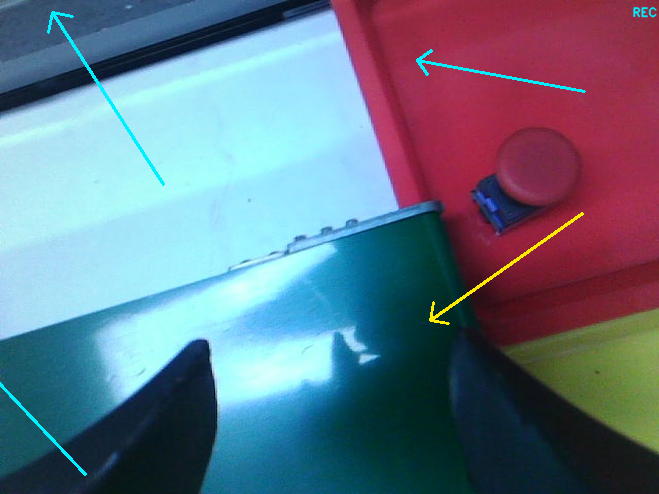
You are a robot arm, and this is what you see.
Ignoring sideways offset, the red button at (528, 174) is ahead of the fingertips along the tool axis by 0.134 m.
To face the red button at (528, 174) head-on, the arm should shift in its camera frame up.
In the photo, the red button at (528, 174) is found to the right of the gripper.
